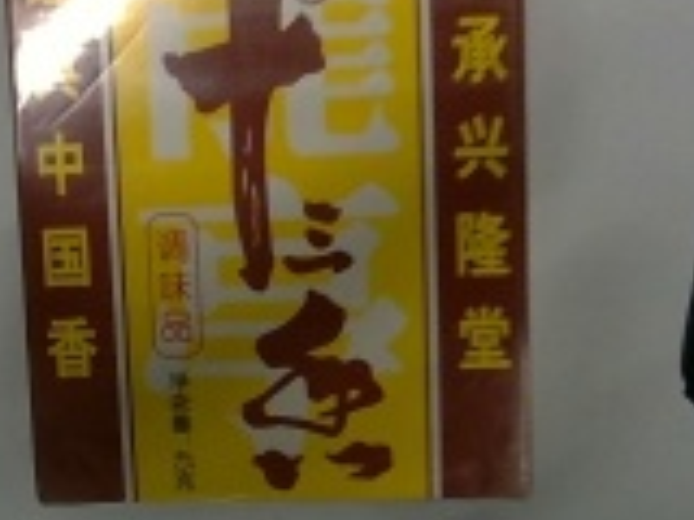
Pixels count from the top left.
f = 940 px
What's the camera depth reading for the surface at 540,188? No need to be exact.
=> The surface at 540,188 sits about 13 cm away.
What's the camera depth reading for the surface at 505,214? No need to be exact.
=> The surface at 505,214 sits about 11 cm away.
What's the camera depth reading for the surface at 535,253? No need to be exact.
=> The surface at 535,253 sits about 13 cm away.
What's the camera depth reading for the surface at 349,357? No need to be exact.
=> The surface at 349,357 sits about 11 cm away.
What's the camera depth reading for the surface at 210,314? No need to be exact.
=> The surface at 210,314 sits about 11 cm away.
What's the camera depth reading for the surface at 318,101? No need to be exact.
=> The surface at 318,101 sits about 10 cm away.
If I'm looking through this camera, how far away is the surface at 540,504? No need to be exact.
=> It's about 14 cm away.
